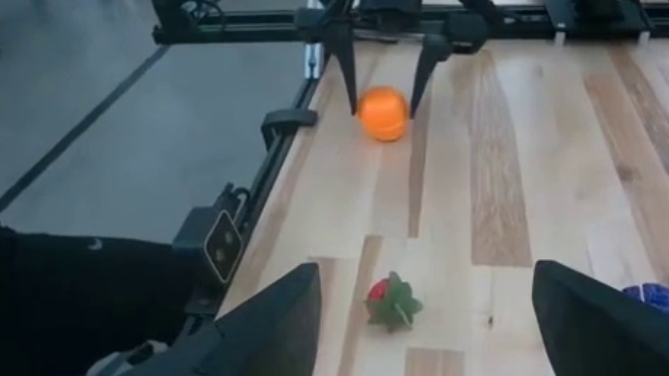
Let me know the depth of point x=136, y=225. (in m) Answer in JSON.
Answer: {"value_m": 1.799}
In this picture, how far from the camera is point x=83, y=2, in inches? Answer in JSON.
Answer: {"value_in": 151.5}
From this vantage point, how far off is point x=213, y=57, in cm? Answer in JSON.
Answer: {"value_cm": 283.6}
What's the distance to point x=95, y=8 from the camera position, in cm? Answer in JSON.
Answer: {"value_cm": 370.9}
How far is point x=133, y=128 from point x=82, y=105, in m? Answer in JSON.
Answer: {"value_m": 0.444}
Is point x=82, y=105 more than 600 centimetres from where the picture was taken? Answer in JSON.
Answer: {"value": false}
